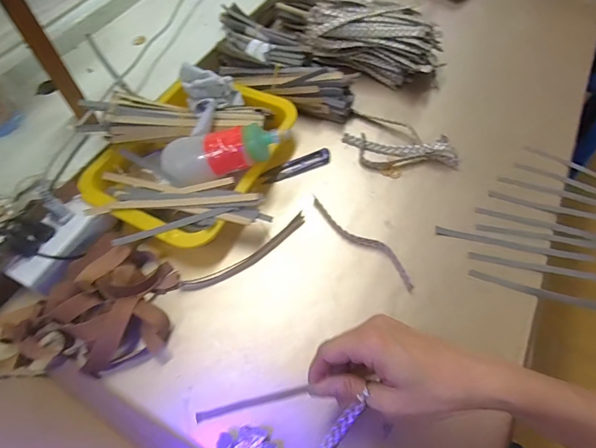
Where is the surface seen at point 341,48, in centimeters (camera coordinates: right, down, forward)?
(6.6, -26.7, 55.4)

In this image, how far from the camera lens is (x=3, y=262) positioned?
39.3cm

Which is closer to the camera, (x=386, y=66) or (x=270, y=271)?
(x=270, y=271)

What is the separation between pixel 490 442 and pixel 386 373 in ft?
0.518

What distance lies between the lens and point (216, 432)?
33.5cm

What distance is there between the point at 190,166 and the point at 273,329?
0.219 m

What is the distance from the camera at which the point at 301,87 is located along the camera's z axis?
20.32 inches

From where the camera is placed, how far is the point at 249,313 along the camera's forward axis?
0.398 m

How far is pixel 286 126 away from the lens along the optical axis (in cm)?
50.1

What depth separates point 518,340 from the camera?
0.375m

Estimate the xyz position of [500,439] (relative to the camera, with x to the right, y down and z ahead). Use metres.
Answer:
(0.183, 0.195, 0.329)

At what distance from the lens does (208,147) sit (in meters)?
0.423

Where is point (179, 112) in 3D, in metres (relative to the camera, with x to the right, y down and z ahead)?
(-0.151, -0.142, 0.463)

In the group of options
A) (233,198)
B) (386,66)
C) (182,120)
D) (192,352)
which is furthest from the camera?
(386,66)

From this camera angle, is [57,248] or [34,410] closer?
[34,410]

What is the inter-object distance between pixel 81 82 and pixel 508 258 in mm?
639

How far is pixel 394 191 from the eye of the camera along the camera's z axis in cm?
47.0

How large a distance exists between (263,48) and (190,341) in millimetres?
447

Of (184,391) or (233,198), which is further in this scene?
(233,198)

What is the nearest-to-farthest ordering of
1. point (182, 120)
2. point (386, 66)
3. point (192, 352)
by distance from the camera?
1. point (192, 352)
2. point (182, 120)
3. point (386, 66)

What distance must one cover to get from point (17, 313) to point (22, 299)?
0.032m

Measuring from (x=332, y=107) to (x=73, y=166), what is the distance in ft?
1.151

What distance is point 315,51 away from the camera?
0.560m
